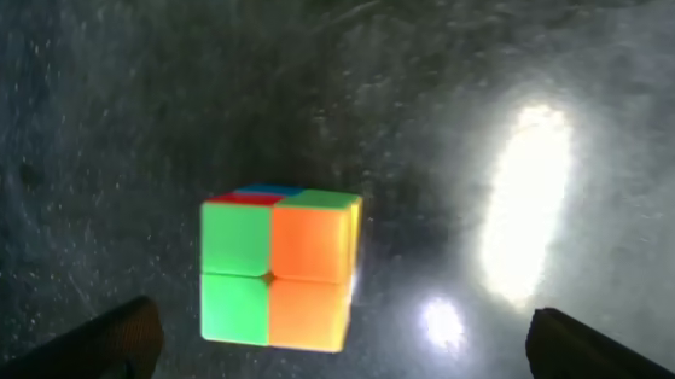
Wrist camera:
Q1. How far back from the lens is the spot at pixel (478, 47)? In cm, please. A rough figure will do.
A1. 16 centimetres

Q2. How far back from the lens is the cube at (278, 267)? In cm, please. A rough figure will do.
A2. 13 centimetres

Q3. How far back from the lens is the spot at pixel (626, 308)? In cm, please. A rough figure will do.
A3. 17 centimetres

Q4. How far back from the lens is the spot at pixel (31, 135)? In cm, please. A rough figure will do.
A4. 19 centimetres

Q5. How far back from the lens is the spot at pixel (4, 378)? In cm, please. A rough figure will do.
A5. 6 centimetres

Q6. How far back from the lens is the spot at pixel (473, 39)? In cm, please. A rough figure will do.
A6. 16 centimetres

